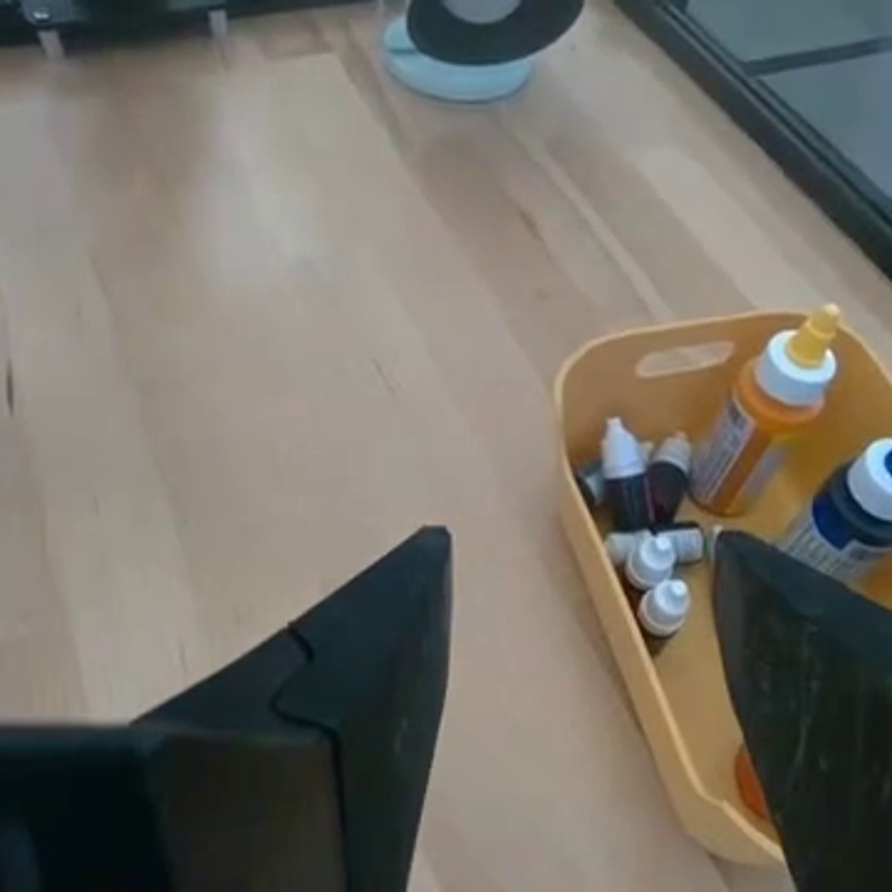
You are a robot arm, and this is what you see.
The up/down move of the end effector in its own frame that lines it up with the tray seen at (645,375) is 39 millimeters down.
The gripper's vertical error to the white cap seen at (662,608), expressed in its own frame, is 108 millimeters down.
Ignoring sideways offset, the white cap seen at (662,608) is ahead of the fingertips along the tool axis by 165 millimeters.
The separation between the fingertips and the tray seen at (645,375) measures 250 millimeters.
